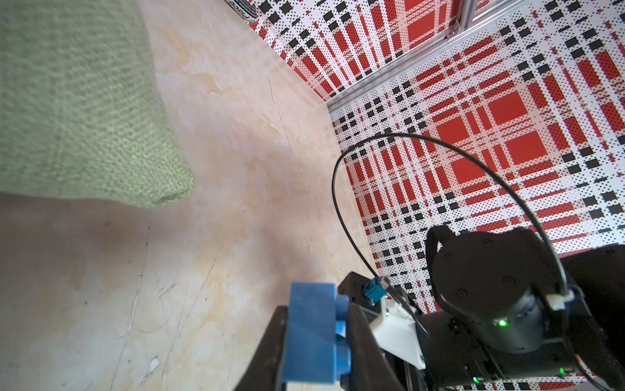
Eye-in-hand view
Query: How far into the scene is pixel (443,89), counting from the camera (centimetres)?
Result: around 68.4 centimetres
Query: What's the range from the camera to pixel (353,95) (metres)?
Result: around 0.789 metres
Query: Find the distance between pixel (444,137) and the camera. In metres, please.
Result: around 0.679 metres
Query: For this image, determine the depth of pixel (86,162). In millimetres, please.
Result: around 72 millimetres
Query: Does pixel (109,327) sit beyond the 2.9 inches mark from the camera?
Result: yes
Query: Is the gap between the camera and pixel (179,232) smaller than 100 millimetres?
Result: no
